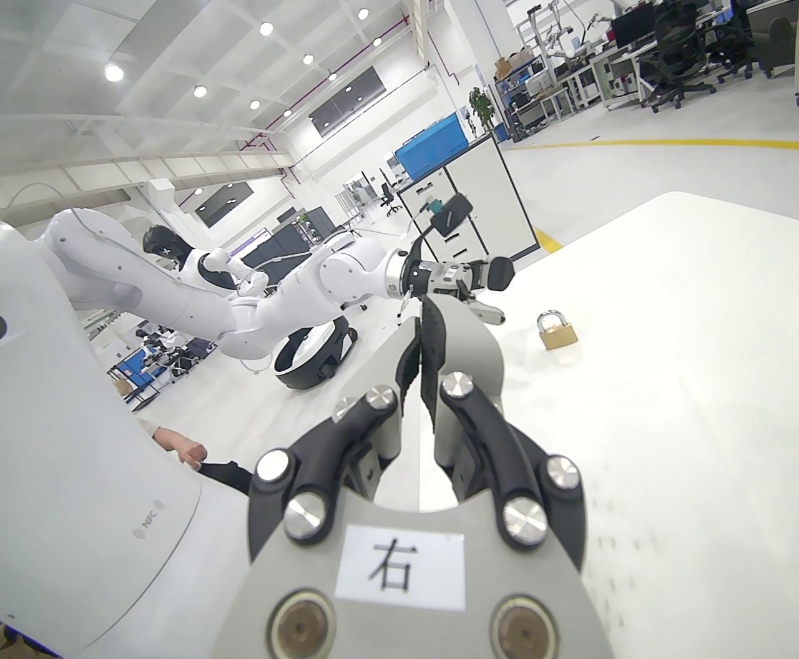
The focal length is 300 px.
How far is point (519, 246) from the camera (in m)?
2.207
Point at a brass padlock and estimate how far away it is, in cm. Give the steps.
Pixel: (562, 335)
Edge pixels: (541, 336), (568, 323)
Apparent size = sqrt((568 - 541)^2 + (336 - 323)^2) = 30 px
True size ≈ 4.0 cm
Depth = focal length * true size / apparent size = 300 * 4.0 / 30 = 40.0 cm
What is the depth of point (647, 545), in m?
0.215
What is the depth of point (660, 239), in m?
0.480
